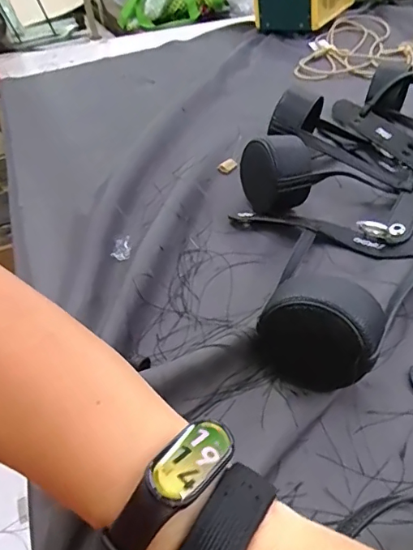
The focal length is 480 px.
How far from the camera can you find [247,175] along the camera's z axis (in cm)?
49.1

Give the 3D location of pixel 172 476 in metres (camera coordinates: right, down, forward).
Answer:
(-0.013, 0.076, 0.178)

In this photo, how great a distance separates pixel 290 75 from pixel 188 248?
1.535ft

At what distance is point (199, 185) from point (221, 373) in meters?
0.246

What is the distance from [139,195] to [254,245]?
0.144 m

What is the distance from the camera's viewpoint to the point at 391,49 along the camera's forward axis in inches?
32.53

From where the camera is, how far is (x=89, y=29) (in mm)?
1185

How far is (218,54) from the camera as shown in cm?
83.7

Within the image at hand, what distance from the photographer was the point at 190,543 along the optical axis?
0.175 meters

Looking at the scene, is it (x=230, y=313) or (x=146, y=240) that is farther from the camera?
(x=146, y=240)

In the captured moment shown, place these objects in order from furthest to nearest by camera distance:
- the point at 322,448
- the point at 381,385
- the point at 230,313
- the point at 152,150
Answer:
the point at 152,150 → the point at 230,313 → the point at 381,385 → the point at 322,448

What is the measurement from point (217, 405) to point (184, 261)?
0.153 m

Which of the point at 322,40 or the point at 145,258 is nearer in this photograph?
the point at 145,258

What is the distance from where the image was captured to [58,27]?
121.5 centimetres

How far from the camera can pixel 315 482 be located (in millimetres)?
284

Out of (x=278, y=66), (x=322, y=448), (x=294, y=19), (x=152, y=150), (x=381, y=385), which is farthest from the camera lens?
(x=294, y=19)

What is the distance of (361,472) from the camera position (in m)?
0.285

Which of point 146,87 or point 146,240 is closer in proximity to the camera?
point 146,240

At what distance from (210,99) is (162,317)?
0.411 metres

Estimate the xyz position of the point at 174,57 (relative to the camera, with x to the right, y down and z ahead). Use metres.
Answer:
(-0.057, -0.388, 0.876)

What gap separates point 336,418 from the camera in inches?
12.31

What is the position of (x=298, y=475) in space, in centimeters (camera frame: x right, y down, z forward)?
(5.5, 12.2, 28.5)

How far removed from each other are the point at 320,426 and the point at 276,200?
224mm
